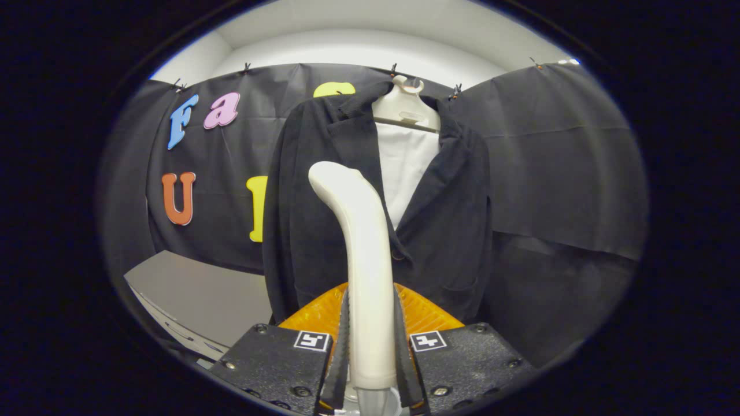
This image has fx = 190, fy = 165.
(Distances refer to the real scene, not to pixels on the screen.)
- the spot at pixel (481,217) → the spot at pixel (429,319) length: 298 mm
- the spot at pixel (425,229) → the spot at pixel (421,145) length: 157 mm
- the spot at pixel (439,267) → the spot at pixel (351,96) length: 364 mm
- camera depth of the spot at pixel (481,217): 319 mm
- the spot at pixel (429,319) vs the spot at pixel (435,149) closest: the spot at pixel (429,319)
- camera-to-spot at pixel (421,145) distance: 283 mm
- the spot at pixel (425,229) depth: 278 mm
